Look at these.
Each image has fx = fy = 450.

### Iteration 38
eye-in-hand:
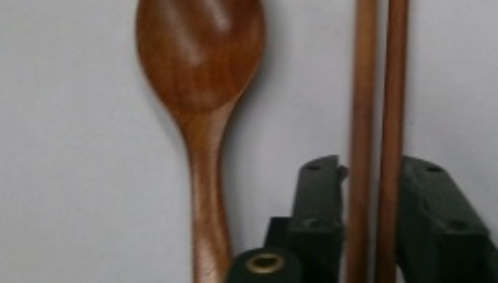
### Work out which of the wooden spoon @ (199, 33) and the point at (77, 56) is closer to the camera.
The wooden spoon @ (199, 33)

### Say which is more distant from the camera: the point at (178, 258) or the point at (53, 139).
The point at (53, 139)

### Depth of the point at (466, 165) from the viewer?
Approx. 4.9 inches


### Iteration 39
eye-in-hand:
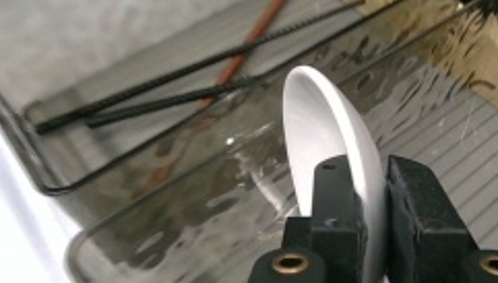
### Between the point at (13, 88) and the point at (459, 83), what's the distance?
Approx. 11.2 inches


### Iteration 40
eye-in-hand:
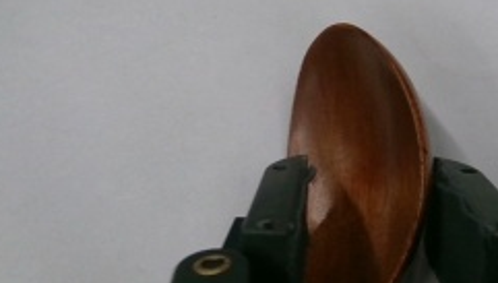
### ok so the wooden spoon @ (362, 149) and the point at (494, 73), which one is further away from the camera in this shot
The point at (494, 73)

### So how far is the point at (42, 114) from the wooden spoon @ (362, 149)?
Approx. 4.1 inches

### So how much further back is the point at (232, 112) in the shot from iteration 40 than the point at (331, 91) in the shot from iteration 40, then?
Approx. 1.3 inches

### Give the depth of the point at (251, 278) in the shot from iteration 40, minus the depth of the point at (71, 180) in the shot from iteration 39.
-8.4 inches

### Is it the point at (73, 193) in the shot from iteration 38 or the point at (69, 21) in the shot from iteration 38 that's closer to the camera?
The point at (73, 193) in the shot from iteration 38

